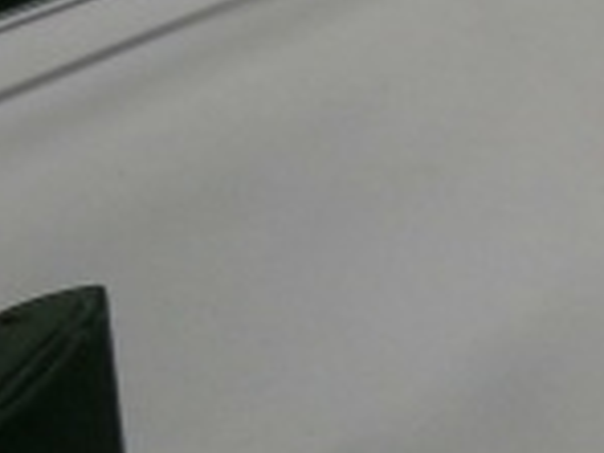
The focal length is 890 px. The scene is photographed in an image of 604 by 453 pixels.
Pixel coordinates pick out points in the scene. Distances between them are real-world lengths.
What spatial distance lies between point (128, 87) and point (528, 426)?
0.369ft

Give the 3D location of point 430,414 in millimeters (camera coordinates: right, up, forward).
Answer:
(22, -33, 151)

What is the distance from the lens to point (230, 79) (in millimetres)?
202

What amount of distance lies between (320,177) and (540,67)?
0.208 ft

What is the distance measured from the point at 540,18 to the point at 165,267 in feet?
0.38

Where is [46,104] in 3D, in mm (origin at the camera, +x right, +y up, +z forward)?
(-53, 26, 196)

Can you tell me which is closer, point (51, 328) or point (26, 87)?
point (51, 328)

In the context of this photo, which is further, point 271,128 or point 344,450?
point 271,128

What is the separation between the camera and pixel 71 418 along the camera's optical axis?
84 millimetres

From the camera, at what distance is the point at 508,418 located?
5.94 inches

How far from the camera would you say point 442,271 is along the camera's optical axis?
0.17 metres

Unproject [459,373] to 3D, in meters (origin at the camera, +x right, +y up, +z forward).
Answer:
(0.028, -0.027, 0.157)

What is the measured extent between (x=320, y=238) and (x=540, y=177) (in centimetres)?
5.0

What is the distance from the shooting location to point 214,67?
205 millimetres

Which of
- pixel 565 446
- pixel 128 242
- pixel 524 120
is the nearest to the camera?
pixel 565 446

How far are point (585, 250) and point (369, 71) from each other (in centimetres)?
6.6

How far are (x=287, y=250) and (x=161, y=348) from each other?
31mm

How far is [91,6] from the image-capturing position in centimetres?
21.6

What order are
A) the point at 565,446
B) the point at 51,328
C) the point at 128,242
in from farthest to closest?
the point at 128,242
the point at 565,446
the point at 51,328

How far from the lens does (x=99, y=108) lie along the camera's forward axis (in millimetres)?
196

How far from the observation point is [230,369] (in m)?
0.16

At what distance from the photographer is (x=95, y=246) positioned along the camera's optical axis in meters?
0.17
